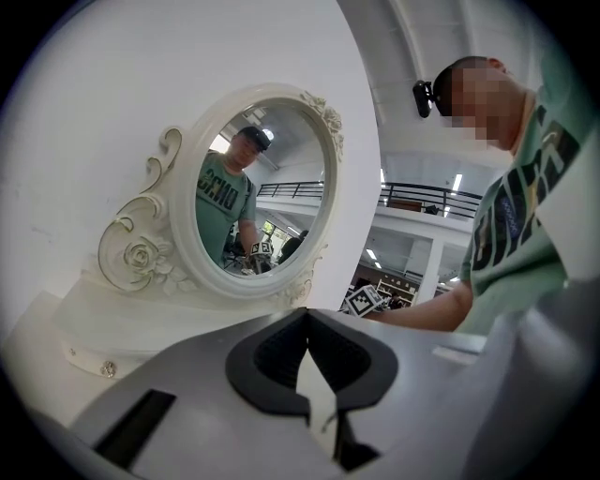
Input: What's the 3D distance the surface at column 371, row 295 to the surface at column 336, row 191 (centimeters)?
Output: Straight line: 42.5 cm.
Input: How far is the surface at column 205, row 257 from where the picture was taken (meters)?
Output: 0.264 m or so.
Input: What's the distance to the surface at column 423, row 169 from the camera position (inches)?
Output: Roughly 141.1 in.
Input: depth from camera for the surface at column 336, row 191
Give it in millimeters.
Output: Close to 575 mm.
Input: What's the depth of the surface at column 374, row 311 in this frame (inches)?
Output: Maybe 13.1 in.
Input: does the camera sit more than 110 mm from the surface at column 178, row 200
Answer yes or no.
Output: Yes.
